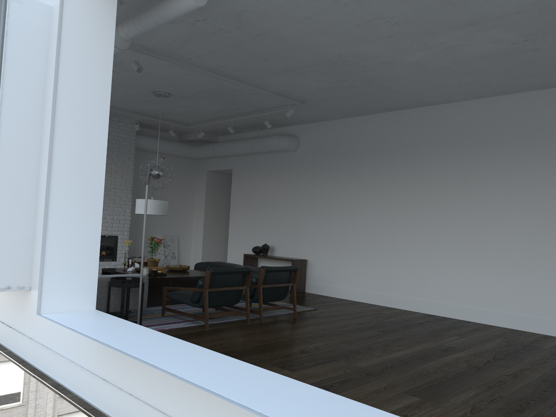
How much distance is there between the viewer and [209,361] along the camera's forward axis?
2092 millimetres

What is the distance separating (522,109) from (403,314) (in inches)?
131

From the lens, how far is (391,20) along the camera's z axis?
15.1 ft

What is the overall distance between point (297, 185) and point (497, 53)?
15.6ft

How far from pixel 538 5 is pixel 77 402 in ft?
15.6

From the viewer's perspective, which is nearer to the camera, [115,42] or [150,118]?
[115,42]

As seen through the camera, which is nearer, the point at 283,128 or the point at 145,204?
the point at 145,204

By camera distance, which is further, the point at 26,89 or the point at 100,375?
the point at 26,89

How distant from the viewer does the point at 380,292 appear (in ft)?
26.1

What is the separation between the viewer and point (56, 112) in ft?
9.61

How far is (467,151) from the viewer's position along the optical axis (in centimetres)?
709

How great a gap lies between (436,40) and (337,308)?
162 inches

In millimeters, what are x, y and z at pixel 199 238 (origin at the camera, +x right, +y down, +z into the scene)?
(-1871, 706, 11483)

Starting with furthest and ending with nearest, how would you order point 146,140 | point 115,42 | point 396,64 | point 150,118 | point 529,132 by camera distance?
point 146,140 → point 150,118 → point 529,132 → point 396,64 → point 115,42

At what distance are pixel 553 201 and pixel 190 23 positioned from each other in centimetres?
500

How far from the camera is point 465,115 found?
7146mm

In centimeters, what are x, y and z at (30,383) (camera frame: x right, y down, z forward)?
(-749, 527, 1455)

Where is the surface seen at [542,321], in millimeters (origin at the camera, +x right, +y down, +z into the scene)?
(3421, 1466, 6236)

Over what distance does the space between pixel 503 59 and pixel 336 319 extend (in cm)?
377

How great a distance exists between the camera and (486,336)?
5895 mm

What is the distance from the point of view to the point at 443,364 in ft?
14.7

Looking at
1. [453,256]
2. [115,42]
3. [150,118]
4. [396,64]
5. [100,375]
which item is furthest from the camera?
[150,118]

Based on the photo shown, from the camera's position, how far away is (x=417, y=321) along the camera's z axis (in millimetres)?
6676
